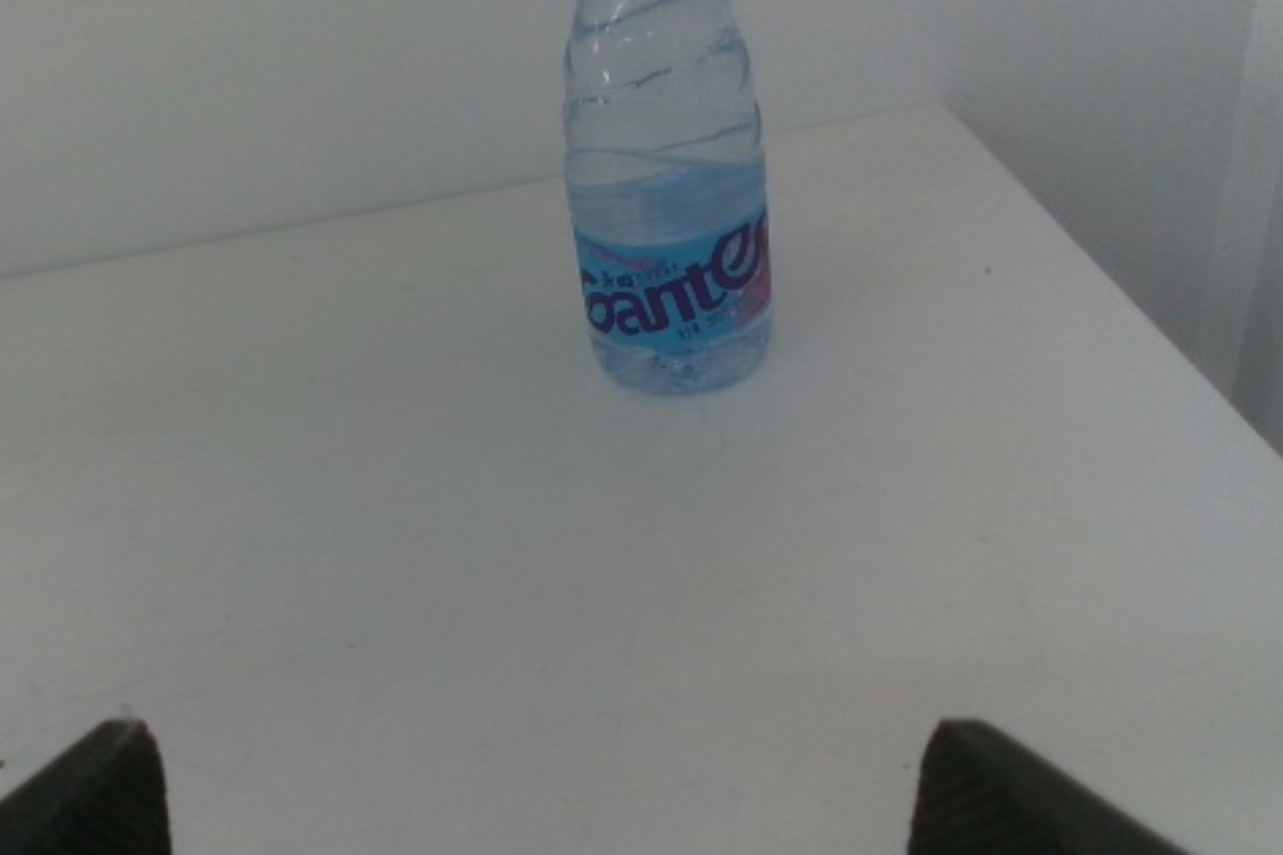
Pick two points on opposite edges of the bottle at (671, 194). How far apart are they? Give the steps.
Physical size ≈ 6.2 cm
Edges: (570, 200), (765, 189)
Size in pixels = sqrt((765 - 570)^2 + (200 - 189)^2) = 195 px
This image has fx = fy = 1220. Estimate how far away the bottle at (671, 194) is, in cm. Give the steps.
Depth = focal length * physical size / size in pixels = 1220 * 6.2 / 195 = 38.8 cm
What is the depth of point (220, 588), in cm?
39.2
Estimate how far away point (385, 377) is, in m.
0.482
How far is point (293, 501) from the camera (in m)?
0.423
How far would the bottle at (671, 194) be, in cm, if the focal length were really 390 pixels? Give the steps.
Depth = focal length * physical size / size in pixels = 390 * 6.2 / 195 = 12.4 cm
